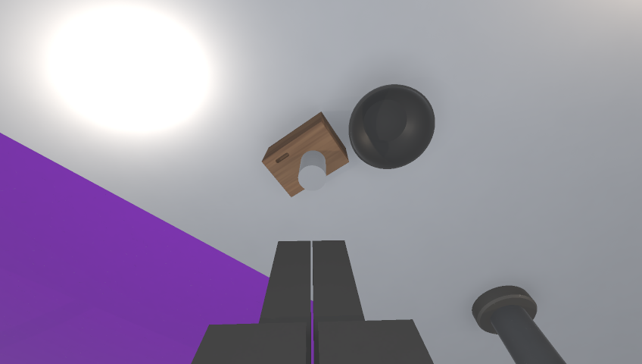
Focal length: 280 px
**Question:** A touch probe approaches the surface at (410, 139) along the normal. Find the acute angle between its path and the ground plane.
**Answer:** 41°

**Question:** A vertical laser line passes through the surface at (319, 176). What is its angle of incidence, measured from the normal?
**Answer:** 0°

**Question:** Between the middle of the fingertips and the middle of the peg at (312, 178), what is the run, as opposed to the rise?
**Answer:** 1.2 in

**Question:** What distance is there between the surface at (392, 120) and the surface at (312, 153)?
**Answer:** 4.0 in

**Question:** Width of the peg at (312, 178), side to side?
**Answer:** 1.0 in

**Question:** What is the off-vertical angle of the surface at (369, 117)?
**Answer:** 89°

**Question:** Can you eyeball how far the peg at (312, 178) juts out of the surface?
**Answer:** 1.5 in

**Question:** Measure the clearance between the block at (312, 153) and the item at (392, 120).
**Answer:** 0.4 in

